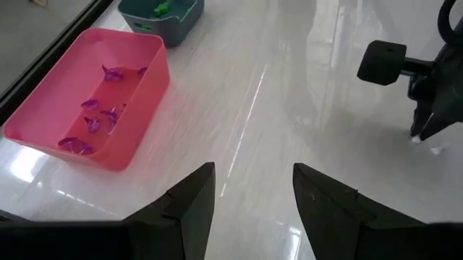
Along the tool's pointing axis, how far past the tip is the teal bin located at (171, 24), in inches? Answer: 11.7 in
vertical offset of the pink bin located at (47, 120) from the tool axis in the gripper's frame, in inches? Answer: down 1.2 in
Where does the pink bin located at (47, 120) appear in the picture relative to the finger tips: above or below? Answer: above
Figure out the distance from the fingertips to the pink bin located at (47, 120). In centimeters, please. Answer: 30.9 cm
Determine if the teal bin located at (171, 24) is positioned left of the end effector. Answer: yes
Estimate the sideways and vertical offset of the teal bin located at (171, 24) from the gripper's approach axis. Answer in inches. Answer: left 4.2 in; up 3.5 in
